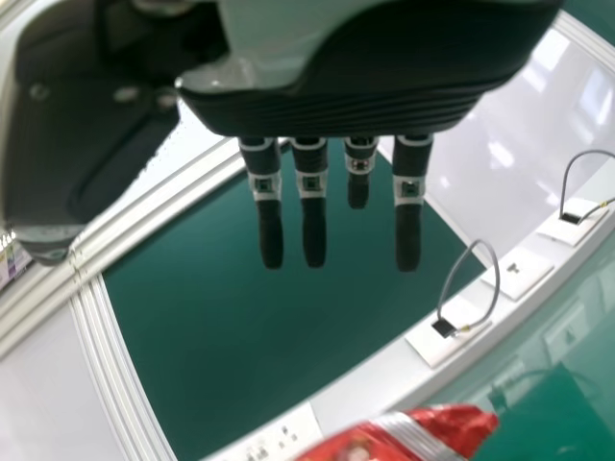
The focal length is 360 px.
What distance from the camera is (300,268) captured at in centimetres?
63.7

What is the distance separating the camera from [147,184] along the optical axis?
756 millimetres

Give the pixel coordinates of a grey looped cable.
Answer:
[494, 275]

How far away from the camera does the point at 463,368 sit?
0.448 meters
